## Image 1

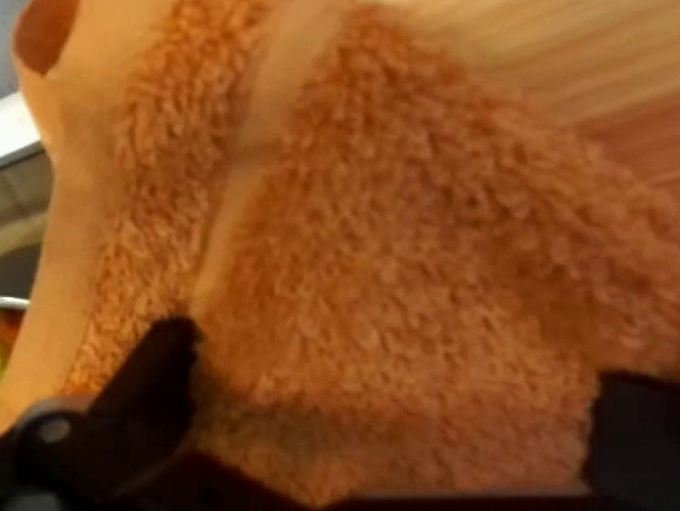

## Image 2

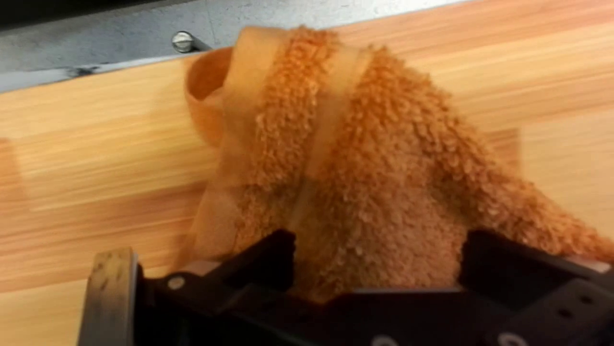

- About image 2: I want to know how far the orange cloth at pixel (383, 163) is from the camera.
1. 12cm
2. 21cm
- 1
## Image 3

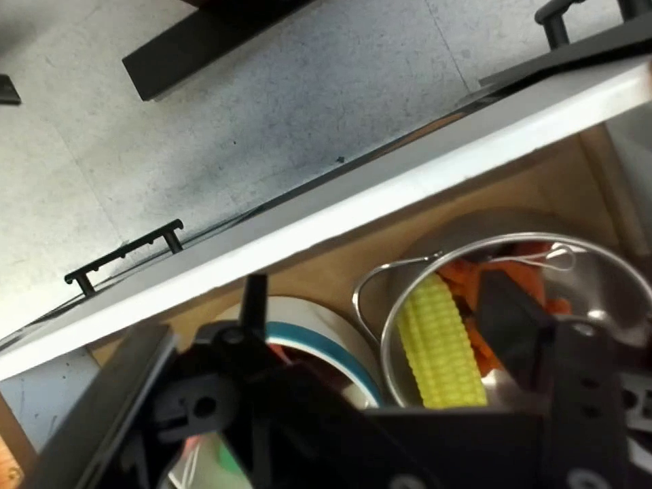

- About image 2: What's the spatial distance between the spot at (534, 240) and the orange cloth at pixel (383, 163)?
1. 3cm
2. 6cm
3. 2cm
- 2
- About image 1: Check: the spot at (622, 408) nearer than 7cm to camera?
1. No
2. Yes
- 1
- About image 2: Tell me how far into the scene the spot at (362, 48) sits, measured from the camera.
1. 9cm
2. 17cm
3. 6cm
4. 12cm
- 4
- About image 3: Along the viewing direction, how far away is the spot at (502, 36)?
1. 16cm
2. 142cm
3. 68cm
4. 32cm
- 3
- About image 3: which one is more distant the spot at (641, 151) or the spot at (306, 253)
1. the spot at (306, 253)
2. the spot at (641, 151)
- 1
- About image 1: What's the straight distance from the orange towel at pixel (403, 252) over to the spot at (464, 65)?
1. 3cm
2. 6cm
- 1
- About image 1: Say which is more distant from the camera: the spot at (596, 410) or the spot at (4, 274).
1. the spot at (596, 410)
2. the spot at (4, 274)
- 2
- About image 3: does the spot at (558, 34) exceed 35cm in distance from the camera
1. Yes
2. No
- 1
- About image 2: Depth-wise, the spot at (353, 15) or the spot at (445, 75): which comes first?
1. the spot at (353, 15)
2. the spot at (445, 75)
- 2
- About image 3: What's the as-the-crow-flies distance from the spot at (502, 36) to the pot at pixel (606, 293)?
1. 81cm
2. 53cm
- 2
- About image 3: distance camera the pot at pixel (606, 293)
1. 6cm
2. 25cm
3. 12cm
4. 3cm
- 2
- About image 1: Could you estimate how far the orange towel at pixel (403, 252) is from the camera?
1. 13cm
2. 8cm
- 1
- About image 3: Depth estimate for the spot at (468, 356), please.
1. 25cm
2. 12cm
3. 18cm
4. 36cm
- 1
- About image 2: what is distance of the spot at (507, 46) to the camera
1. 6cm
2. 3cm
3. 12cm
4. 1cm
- 3
